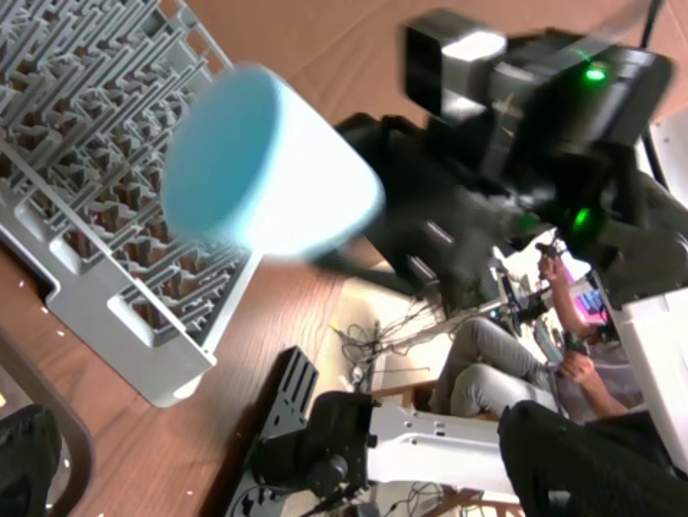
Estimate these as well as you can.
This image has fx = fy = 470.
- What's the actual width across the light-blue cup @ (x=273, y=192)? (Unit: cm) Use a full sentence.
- To grasp the light-blue cup @ (x=273, y=192), the gripper must open about 8.6 cm.
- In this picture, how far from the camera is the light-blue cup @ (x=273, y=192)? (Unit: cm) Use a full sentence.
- Seen from the camera, the light-blue cup @ (x=273, y=192) lies at a depth of 17.3 cm.
